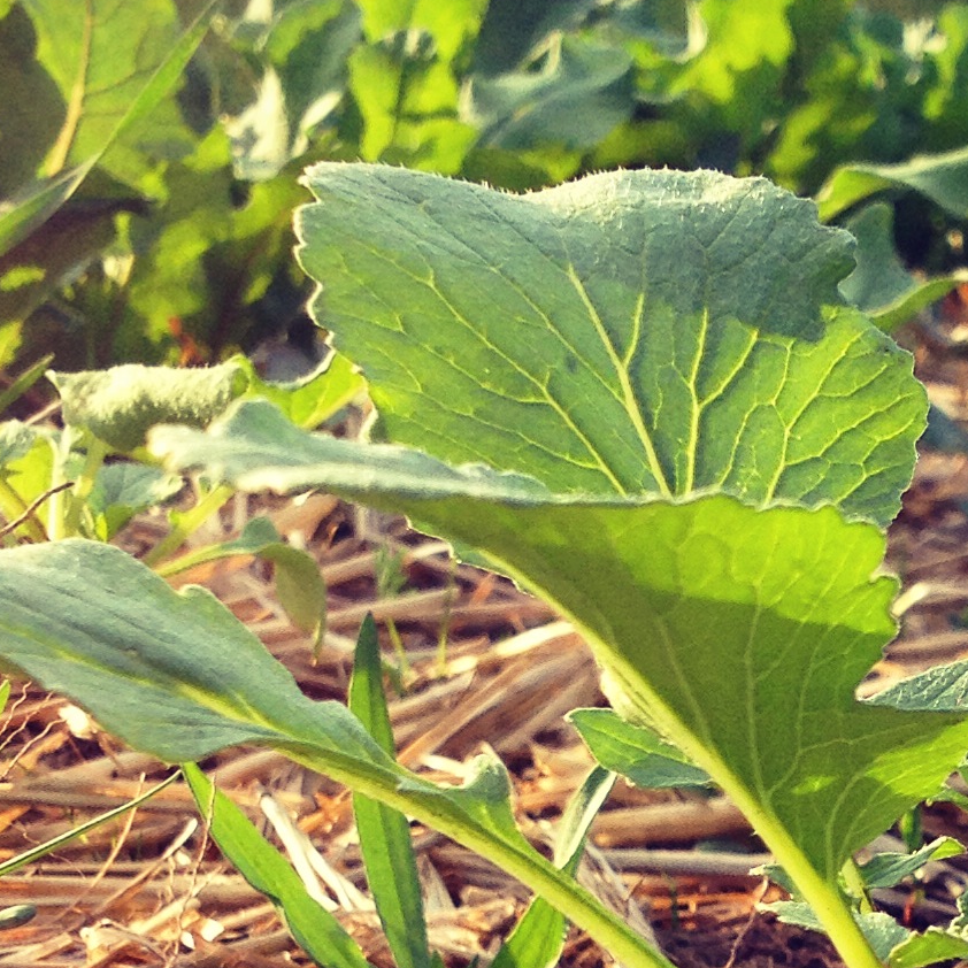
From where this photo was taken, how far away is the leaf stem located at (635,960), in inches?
about 11.5 in
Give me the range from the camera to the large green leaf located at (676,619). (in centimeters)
about 25.7 cm
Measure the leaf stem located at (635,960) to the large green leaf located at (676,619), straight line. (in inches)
about 2.0 in
